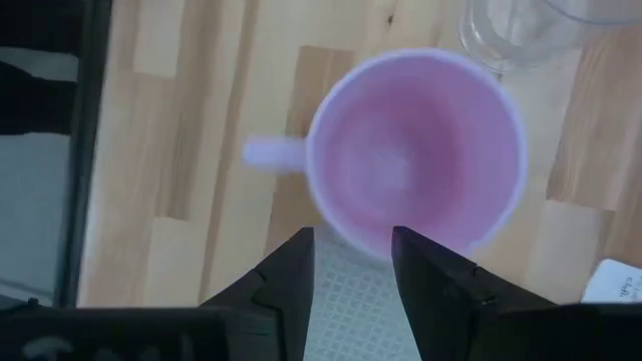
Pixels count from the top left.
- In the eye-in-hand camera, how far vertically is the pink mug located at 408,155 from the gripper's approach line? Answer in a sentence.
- Aligning the fingers with the pink mug located at 408,155, as seen in the wrist camera, takes a vertical move of 0.1 cm up.
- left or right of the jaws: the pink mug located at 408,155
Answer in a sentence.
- The side of the gripper that the pink mug located at 408,155 is on is the right.
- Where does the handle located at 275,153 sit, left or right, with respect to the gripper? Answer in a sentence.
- To center on the handle located at 275,153, the arm must translate left.
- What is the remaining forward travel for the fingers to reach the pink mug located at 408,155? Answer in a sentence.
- Along the gripper's pointing direction, the pink mug located at 408,155 lies ahead of the fingertips by 9.5 cm.
